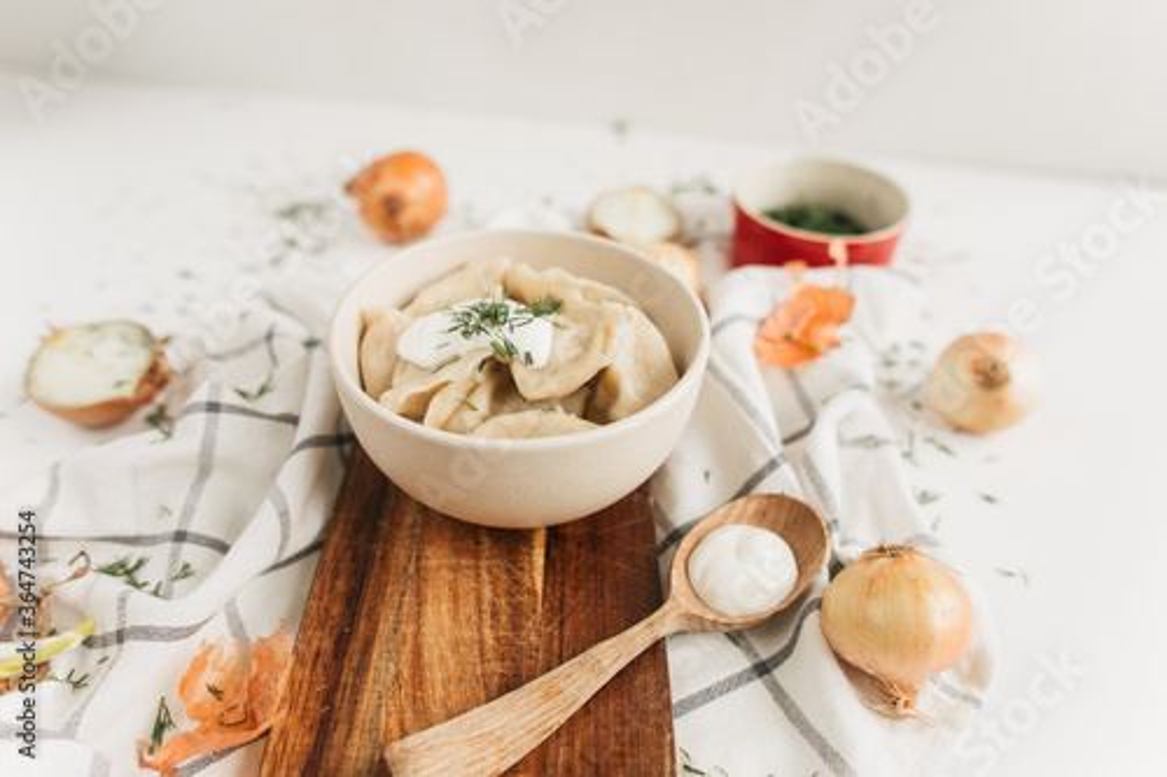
1. Length of the red ceramic bowl at 815,192 (longest side)? Report lengths in cm. Use a full sentence.
The overall length of the red ceramic bowl at 815,192 works out to 10.2cm.
2. Which sits closer to the camera, the red ceramic bowl at 815,192 or the wooden spoon, in this frame? Use a full sentence.
Comparing the red ceramic bowl at 815,192 with the wooden spoon, the nearer to the camera is the wooden spoon.
3. Does the white ceramic bowl at 521,460 fit in 8cm of space side to side? True or false?
false
